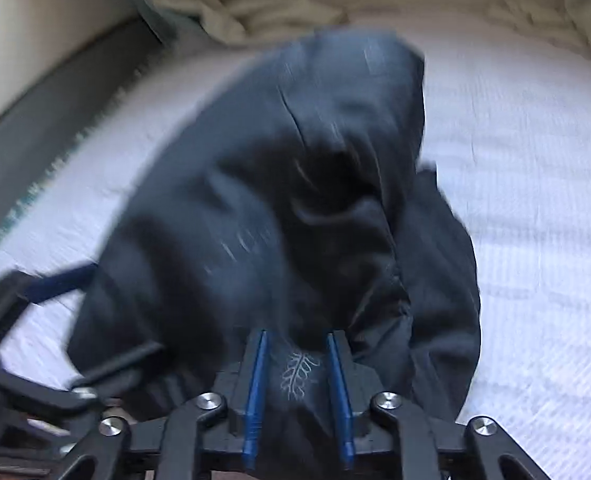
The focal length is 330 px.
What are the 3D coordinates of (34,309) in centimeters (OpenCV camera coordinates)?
(-36.3, 9.0, 33.9)

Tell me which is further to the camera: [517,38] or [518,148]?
[517,38]

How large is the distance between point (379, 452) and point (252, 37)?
806mm

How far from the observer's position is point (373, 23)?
54.6 cm

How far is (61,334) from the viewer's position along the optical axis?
296mm

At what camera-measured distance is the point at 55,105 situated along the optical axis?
28.09 inches

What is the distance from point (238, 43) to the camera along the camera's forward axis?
0.669 m

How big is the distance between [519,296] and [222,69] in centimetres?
64.5

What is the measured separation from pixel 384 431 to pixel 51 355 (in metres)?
0.379

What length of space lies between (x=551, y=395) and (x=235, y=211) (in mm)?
195

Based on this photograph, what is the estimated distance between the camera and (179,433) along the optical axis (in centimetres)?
6.0

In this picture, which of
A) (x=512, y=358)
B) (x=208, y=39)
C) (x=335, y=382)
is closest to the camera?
(x=335, y=382)

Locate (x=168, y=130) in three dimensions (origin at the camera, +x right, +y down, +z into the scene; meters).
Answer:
(-0.215, -0.188, 0.505)

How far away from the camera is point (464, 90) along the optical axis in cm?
34.2

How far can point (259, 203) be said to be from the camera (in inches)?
5.37

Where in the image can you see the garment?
[297,225]

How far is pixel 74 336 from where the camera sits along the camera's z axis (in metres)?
0.137

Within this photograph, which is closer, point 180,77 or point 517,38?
point 517,38
